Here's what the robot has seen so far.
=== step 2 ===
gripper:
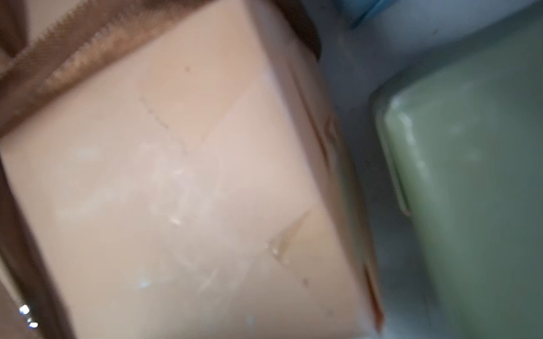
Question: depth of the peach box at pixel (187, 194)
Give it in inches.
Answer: 2.3 inches

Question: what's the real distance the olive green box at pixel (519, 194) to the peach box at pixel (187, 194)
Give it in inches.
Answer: 2.2 inches

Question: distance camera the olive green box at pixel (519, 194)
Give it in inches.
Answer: 1.8 inches

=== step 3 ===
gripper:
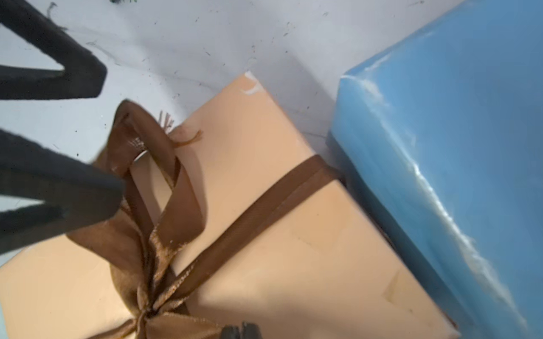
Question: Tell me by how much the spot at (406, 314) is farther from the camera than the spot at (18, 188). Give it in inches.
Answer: 1.7 inches

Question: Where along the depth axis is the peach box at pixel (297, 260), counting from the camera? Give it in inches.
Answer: 4.4 inches

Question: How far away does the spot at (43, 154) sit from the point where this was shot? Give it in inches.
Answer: 2.4 inches

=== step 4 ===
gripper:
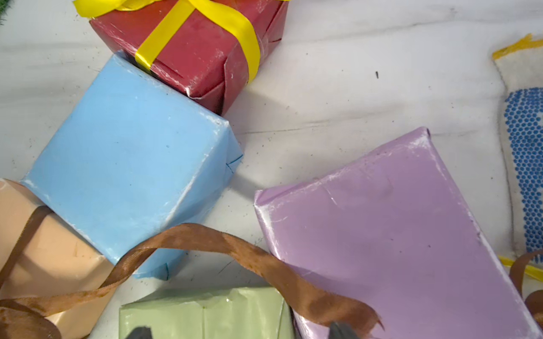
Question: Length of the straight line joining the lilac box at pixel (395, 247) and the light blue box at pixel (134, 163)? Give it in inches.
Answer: 7.7 inches

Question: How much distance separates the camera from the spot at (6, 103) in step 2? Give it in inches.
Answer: 2.4 inches

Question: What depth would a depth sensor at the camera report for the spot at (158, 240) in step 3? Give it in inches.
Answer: 4.3 inches

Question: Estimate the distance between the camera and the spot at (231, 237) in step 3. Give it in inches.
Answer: 4.5 inches

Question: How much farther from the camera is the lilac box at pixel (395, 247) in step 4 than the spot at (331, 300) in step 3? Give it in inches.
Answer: 3.6 inches

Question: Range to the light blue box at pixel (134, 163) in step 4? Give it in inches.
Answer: 8.4 inches

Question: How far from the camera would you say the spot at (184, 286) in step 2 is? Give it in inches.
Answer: 2.4 inches

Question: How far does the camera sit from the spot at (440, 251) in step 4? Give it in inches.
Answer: 7.7 inches

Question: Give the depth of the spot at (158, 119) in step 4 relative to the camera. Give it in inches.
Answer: 8.8 inches

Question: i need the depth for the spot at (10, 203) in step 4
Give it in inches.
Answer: 8.7 inches

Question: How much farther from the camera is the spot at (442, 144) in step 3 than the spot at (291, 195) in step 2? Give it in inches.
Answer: 1.8 inches

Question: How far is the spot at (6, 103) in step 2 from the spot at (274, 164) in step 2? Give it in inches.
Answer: 2.5 inches

